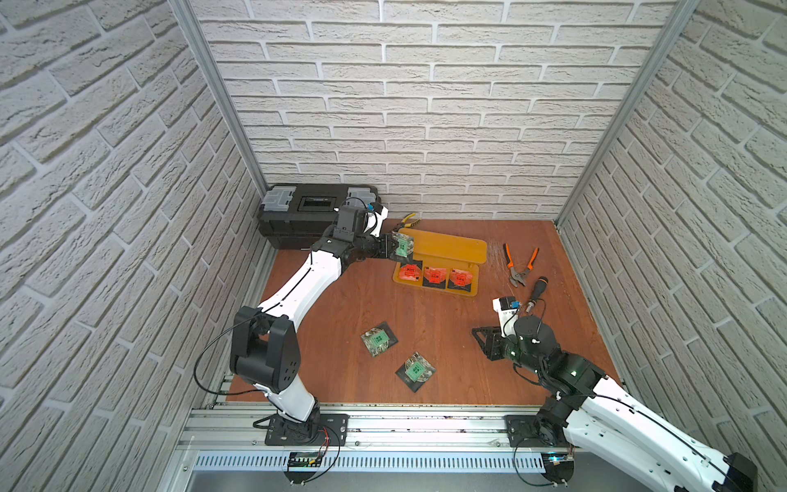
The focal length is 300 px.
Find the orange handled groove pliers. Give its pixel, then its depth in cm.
(515, 278), 104.7 cm
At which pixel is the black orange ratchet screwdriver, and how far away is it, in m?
(543, 281), 1.013 m
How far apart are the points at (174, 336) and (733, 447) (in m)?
1.249
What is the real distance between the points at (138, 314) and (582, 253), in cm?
133.8
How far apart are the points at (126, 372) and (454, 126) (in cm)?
102.6
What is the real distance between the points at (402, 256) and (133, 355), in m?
0.634
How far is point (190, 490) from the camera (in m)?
0.690
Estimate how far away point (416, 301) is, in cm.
99.8
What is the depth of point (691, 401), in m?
0.699
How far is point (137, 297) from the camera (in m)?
0.608
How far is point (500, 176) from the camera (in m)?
1.109
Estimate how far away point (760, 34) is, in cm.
56.1
